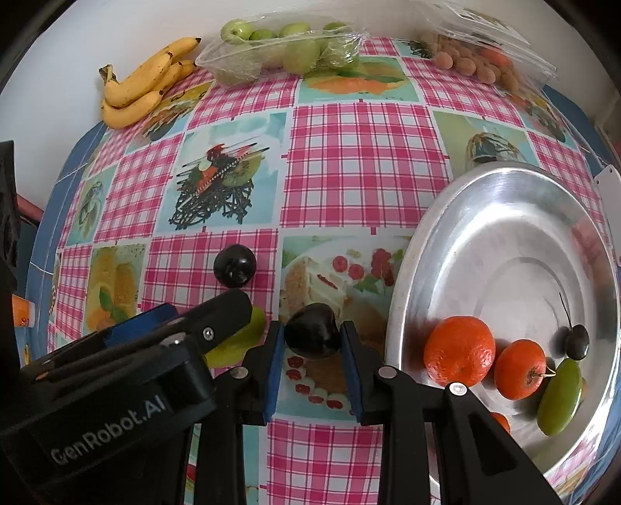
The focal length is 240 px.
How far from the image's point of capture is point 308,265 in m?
0.146

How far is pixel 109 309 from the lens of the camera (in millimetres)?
171

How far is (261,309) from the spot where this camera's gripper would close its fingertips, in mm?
36

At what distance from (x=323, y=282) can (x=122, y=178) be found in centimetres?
27.9

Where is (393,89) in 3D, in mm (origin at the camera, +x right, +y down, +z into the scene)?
(80, -168, 169)

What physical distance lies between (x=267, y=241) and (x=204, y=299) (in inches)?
2.36

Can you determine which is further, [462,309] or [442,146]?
[442,146]

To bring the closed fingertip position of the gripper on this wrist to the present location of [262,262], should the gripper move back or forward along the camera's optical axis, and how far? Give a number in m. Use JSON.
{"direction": "forward", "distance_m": 0.023}

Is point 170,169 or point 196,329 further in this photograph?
point 170,169

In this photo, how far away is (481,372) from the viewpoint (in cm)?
8.5

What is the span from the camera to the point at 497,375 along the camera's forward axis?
3.74 inches

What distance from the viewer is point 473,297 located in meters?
0.122

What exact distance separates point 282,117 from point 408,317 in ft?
0.617

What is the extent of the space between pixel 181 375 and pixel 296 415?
0.106 metres

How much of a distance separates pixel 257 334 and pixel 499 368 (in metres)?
0.145

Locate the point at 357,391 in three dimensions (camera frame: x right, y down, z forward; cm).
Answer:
(1.7, 4.3, 7.3)

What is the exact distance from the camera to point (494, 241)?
125 mm

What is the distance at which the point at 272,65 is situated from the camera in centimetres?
17.9

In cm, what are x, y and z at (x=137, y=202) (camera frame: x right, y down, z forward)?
(-17.7, -6.7, 19.3)

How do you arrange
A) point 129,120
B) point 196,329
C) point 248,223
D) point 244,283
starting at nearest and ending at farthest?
1. point 196,329
2. point 244,283
3. point 248,223
4. point 129,120

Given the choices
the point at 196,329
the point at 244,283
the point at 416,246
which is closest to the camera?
the point at 196,329

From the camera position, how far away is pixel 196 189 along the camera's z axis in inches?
7.07

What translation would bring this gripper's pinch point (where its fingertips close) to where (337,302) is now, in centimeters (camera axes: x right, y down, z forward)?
(1.5, -1.6, 0.8)

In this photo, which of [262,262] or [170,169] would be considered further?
[170,169]

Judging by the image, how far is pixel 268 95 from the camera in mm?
192

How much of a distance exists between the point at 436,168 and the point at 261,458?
0.238m

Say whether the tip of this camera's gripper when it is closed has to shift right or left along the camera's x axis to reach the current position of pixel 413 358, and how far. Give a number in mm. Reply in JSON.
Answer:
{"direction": "right", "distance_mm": 52}
